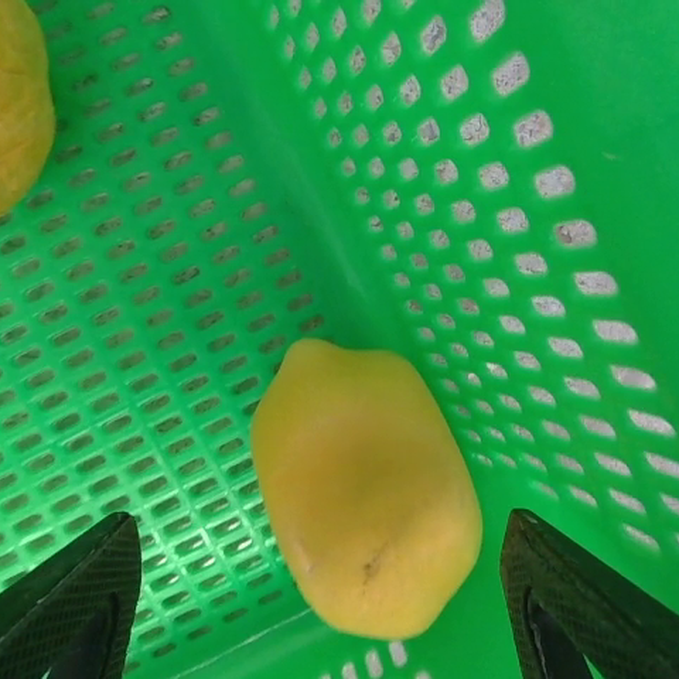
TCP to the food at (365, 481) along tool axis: 2 cm
